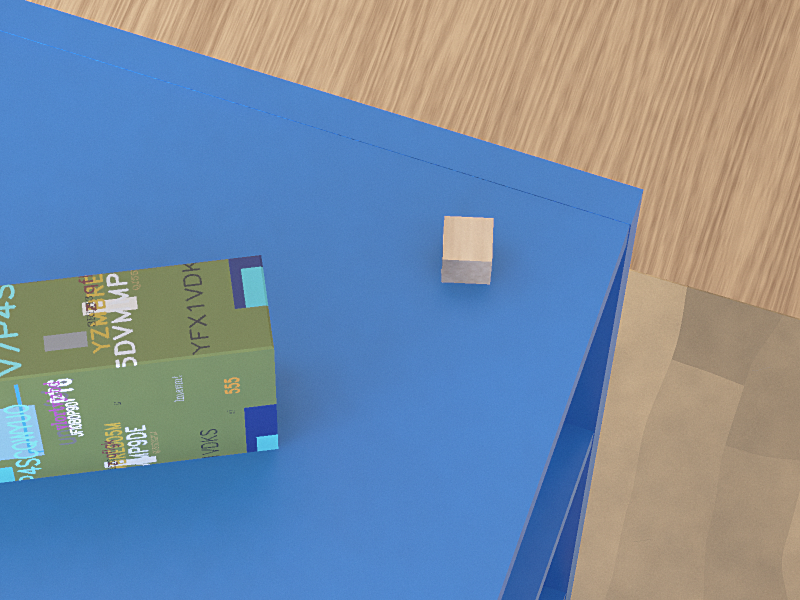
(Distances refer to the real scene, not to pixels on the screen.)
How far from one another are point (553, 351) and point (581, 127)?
1.465 m

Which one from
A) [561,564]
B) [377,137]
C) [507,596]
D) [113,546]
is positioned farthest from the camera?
[561,564]

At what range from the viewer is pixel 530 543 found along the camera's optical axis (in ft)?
4.532

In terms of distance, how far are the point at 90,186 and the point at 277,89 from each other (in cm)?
8.5

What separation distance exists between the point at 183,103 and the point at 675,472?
66.2cm

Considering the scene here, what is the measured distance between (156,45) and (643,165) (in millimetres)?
1412

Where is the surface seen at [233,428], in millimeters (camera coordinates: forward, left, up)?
(1164, 62, -47)

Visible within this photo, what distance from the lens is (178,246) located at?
1.225 metres

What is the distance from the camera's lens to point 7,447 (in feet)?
3.775

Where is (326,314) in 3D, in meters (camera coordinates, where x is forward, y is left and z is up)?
(1.213, 0.028, -0.006)

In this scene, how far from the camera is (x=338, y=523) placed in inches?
46.19

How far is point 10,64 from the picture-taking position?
49.64 inches

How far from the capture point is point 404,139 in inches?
49.12

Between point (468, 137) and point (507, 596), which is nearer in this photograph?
point (468, 137)

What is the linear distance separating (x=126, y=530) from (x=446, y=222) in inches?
6.72

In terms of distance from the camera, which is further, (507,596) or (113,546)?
(507,596)

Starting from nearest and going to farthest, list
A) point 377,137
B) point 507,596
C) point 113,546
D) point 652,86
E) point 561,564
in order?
point 113,546 → point 377,137 → point 507,596 → point 561,564 → point 652,86

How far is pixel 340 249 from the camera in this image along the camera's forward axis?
122.5cm

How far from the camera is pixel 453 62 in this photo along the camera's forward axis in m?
2.687

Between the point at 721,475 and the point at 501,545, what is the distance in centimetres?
68.8

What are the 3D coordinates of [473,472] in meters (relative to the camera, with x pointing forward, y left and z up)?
(1.184, -0.028, -0.065)

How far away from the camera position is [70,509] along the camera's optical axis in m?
1.174

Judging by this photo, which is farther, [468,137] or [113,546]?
[468,137]
